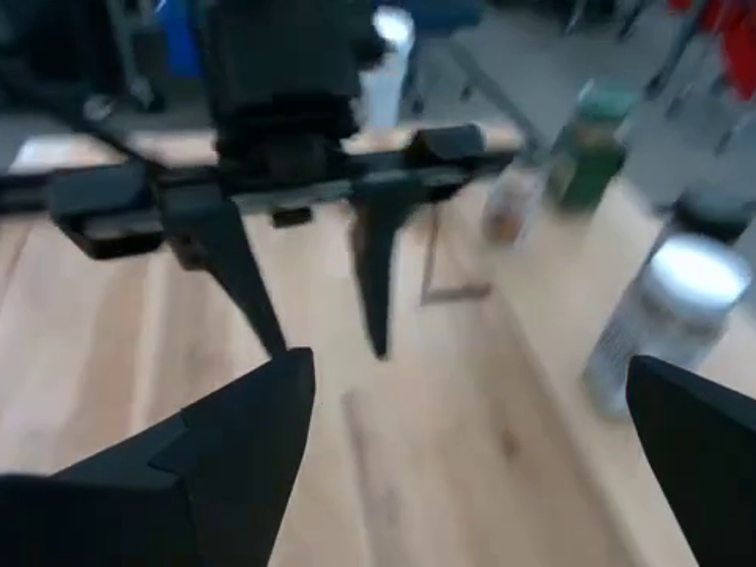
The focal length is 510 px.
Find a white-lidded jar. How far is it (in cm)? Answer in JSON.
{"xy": [692, 284], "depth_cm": 25.1}
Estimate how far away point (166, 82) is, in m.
2.513
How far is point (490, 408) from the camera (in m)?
0.488
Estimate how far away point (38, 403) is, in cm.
43.7
